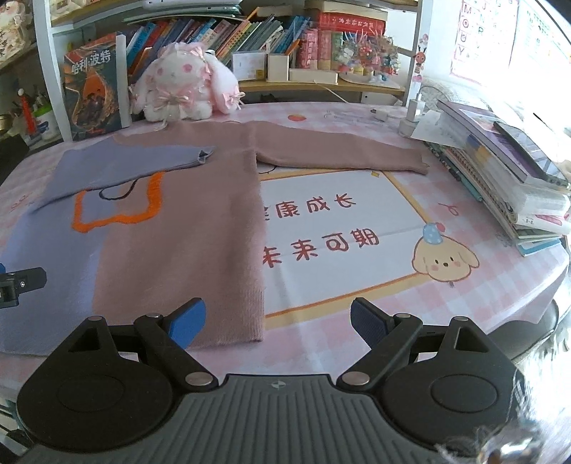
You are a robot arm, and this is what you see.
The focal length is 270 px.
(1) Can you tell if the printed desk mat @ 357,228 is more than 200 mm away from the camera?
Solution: Yes
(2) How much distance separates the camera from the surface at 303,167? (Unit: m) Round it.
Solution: 0.37
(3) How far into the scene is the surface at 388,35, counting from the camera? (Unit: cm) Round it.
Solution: 55
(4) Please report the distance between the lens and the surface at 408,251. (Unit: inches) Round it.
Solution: 11
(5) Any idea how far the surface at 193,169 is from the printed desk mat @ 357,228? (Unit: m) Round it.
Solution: 0.22
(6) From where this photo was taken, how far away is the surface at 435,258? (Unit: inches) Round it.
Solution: 10
